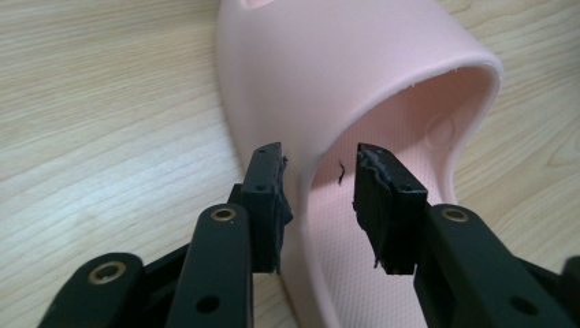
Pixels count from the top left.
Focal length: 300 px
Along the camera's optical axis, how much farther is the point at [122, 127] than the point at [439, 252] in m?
I'd say 0.080 m.
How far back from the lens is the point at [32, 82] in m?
Depth: 0.141 m.
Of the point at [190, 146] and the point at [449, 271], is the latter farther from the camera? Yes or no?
no
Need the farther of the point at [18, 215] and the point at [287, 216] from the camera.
The point at [18, 215], it's more distant.
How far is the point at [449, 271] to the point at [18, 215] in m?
Around 0.163 m.
